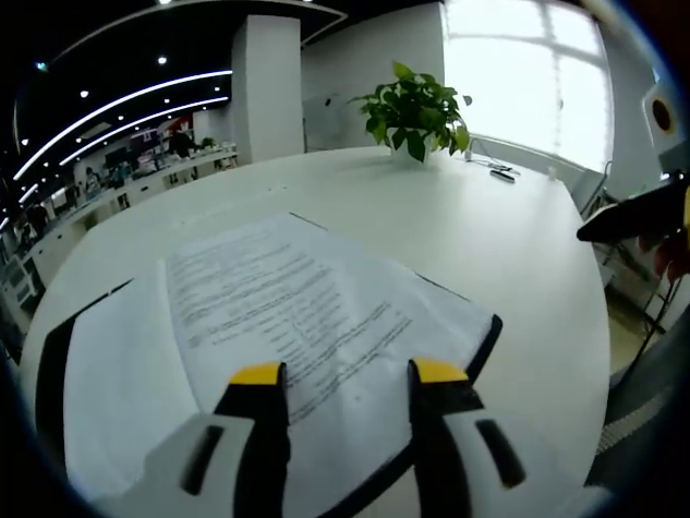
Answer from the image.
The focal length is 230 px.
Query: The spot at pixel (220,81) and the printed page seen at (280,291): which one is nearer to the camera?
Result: printed page seen at (280,291)
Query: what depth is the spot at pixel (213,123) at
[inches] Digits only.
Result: 190.8
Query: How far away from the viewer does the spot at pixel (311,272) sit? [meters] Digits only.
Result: 0.200
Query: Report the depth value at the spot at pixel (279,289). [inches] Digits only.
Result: 7.1
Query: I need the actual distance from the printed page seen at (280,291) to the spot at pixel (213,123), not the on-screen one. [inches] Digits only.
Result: 278.3
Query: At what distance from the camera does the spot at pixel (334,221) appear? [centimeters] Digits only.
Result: 31.0
